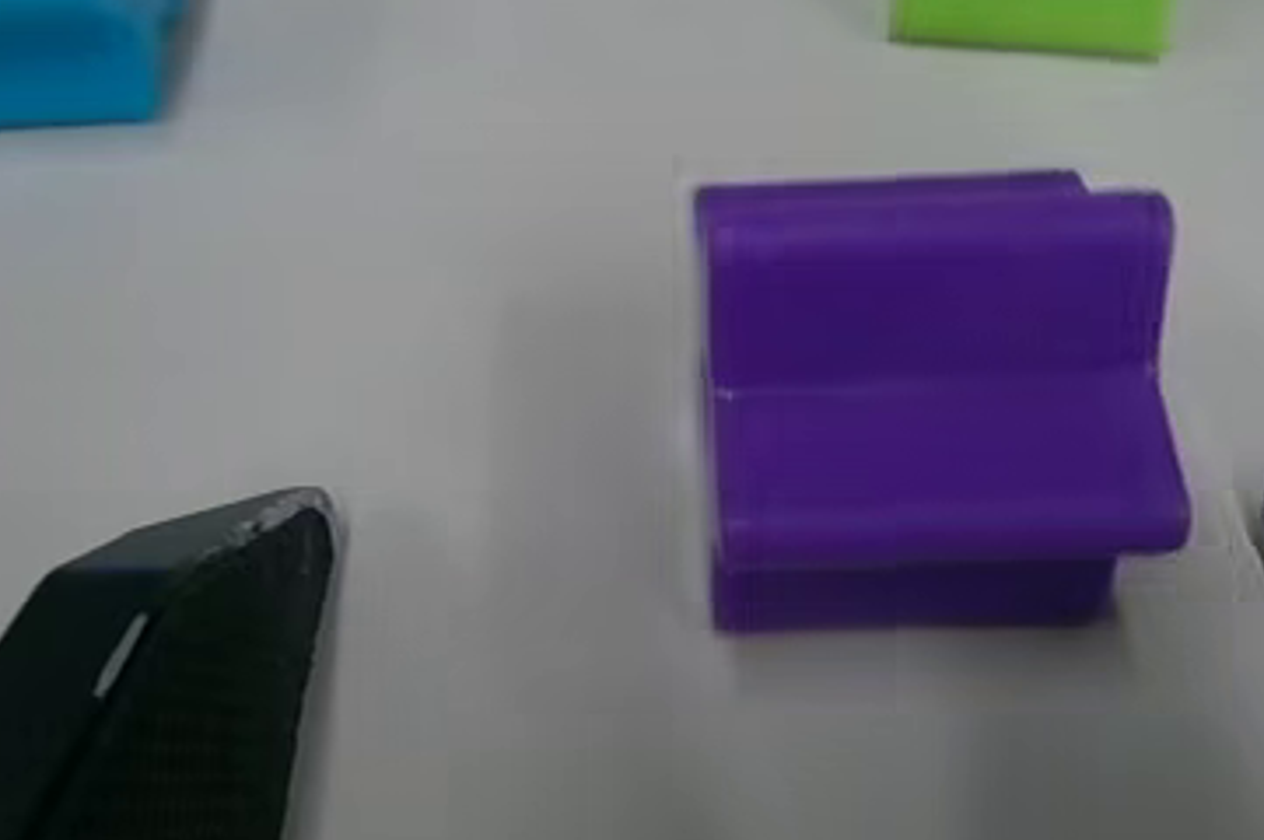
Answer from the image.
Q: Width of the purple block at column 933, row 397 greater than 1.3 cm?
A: yes
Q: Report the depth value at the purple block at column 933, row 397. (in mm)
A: The depth is 90 mm.
